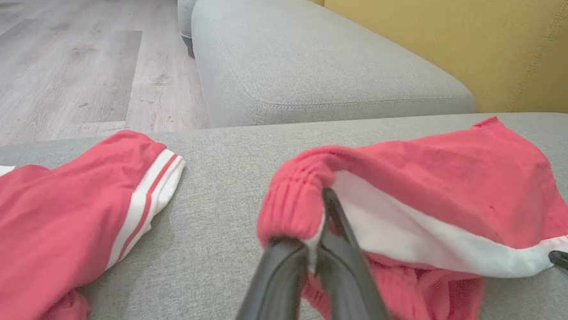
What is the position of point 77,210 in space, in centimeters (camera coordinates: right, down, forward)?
(-12.5, 3.1, 19.7)

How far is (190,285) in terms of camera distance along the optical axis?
0.648 feet

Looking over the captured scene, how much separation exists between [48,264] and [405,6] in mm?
1091

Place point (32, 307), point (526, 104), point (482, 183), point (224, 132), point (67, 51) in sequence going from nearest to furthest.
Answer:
point (32, 307)
point (482, 183)
point (224, 132)
point (526, 104)
point (67, 51)

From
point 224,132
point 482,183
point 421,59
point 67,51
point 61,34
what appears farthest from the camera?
point 61,34

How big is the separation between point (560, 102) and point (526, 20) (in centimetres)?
22.8

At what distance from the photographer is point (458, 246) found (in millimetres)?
129

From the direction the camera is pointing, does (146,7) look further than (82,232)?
Yes

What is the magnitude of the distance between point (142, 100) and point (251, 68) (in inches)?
31.61

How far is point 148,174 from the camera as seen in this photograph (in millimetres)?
261

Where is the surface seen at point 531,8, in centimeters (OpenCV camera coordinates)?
(51.2, -31.7, 60.0)

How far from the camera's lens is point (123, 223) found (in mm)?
202

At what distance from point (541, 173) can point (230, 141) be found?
0.304 meters

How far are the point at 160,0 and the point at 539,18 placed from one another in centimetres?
312.3

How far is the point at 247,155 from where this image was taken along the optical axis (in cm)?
32.9

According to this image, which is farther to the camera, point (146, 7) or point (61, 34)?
point (146, 7)

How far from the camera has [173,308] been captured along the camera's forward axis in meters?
0.185

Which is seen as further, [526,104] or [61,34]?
[61,34]

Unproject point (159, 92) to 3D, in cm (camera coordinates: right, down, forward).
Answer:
(-51.1, -27.9, 134.7)

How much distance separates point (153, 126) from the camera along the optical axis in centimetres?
111.5

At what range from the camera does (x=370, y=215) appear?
0.348ft

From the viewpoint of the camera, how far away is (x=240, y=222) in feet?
0.798

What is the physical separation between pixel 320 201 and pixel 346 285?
2.5 cm
